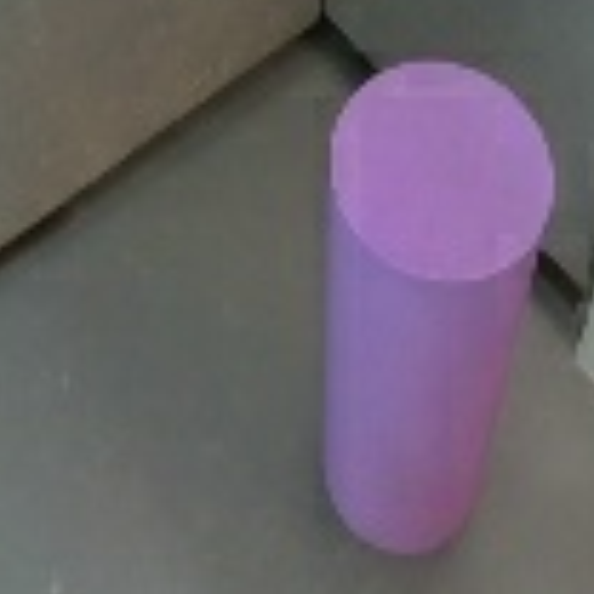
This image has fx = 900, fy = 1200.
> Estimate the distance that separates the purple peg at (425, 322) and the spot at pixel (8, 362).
6.2 inches
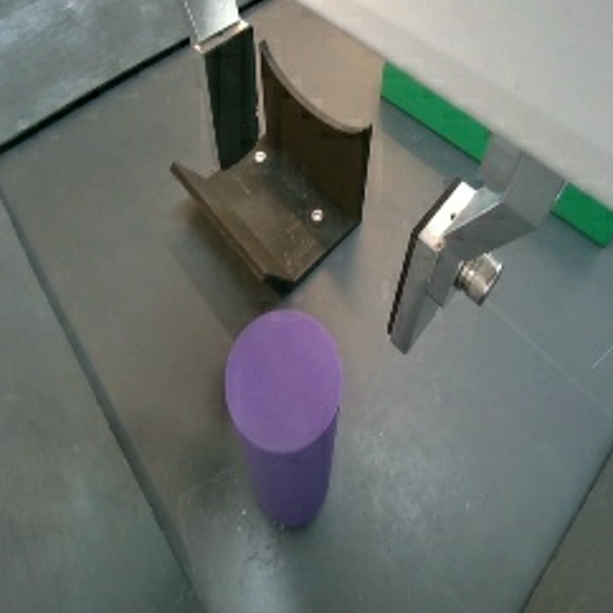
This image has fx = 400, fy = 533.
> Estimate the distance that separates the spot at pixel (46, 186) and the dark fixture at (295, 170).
9.3 inches
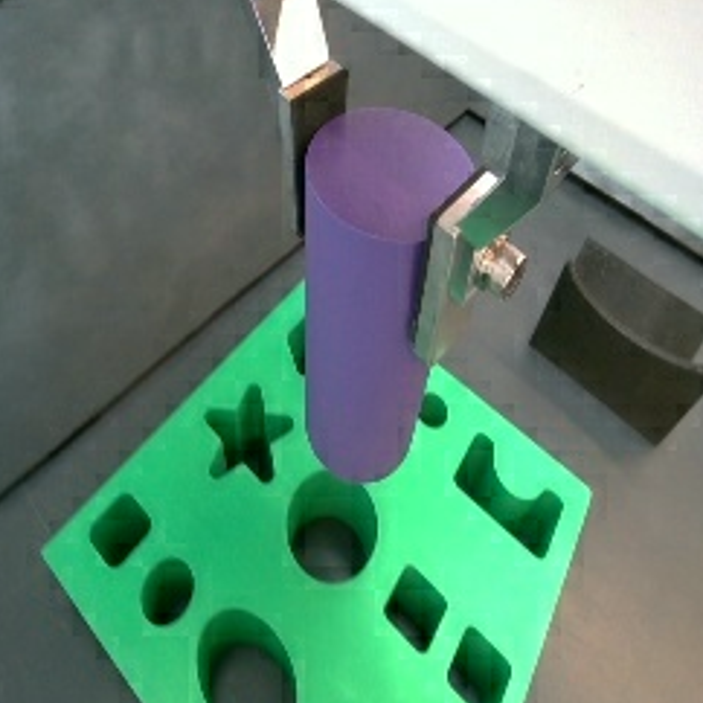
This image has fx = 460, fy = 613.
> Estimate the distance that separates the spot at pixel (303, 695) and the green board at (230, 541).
2.8 inches
